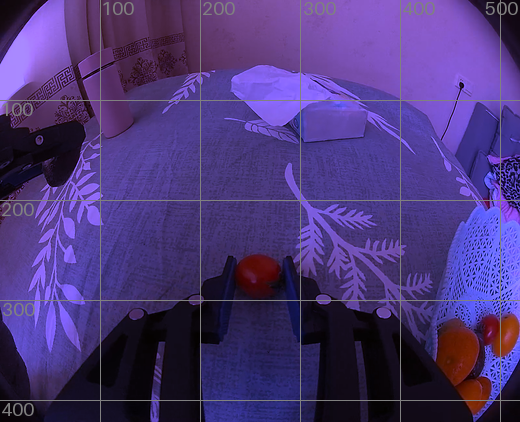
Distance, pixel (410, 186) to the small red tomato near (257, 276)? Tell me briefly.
19.4 cm or so.
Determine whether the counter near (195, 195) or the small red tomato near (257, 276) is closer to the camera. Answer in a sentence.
That's the small red tomato.
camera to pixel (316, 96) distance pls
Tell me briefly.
Looks like 17.6 cm.
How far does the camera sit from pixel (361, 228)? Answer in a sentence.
The depth is 14.5 cm.
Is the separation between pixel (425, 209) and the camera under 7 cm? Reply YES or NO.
NO
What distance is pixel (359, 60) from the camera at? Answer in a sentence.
The depth is 63.4 cm.
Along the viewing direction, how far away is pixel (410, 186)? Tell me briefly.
17.3 cm, roughly.
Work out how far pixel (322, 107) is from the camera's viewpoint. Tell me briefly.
Maybe 18.1 cm.
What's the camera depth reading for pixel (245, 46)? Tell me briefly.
Roughly 68.9 cm.
